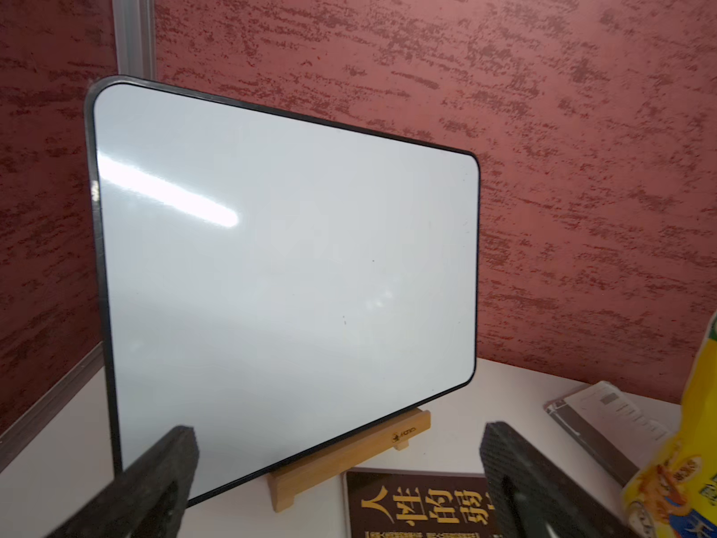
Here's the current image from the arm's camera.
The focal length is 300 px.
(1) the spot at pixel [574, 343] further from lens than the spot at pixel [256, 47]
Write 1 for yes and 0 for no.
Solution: 1
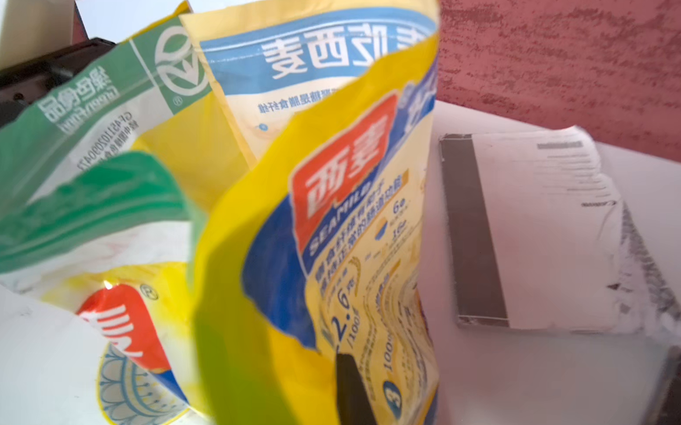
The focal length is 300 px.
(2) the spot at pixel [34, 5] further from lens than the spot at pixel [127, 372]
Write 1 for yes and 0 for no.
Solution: 0
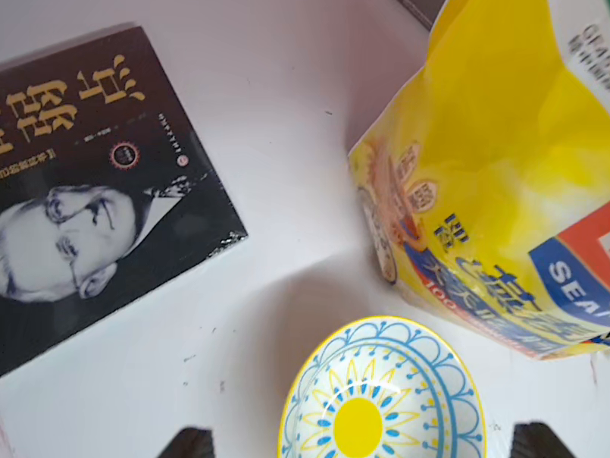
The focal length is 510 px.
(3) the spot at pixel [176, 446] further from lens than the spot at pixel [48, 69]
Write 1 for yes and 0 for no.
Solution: 0
